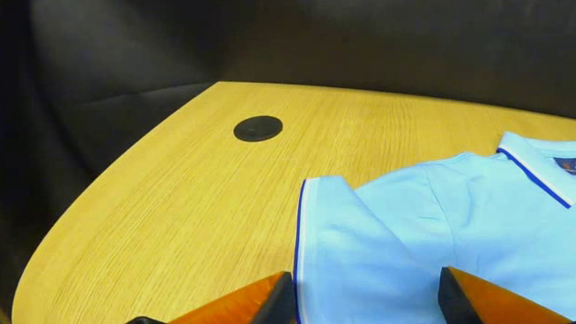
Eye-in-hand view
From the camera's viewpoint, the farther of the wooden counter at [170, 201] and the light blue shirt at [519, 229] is the wooden counter.
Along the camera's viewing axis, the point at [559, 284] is 4.6 inches out.
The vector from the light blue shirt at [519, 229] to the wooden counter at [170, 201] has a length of 11.3 inches.
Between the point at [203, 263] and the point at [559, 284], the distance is 9.7 inches.
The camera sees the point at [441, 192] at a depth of 8.4 inches.
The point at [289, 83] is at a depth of 16.7 inches.
